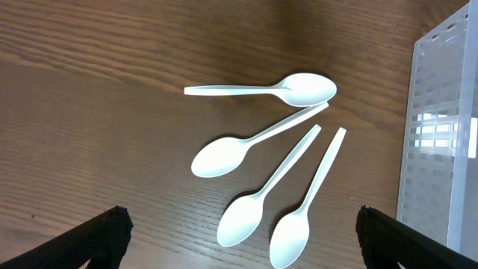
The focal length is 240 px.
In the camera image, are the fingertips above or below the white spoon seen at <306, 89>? below
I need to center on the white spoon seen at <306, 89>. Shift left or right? right
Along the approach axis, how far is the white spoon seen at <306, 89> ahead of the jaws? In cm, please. 19.4
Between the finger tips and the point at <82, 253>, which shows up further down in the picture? the point at <82, 253>
